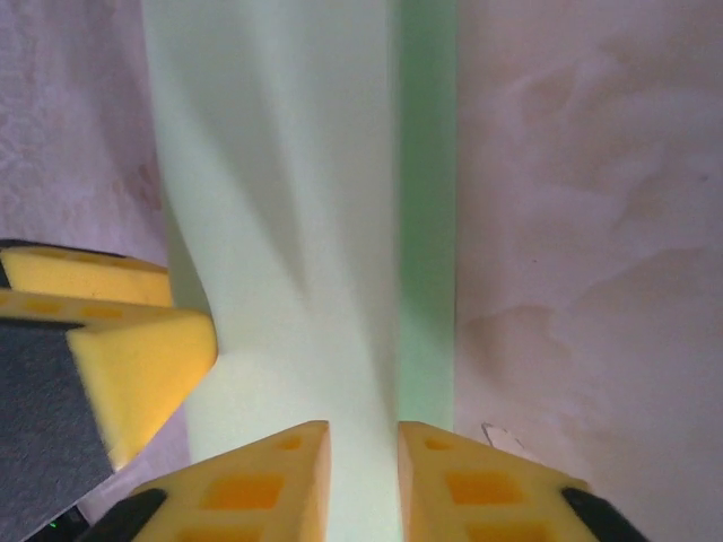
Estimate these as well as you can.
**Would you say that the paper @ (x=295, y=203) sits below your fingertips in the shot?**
nope

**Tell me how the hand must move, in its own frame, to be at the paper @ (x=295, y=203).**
16 millimetres left, then 41 millimetres up, then 36 millimetres forward

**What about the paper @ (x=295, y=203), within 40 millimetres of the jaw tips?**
nope

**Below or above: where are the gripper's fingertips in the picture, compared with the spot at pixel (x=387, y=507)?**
above

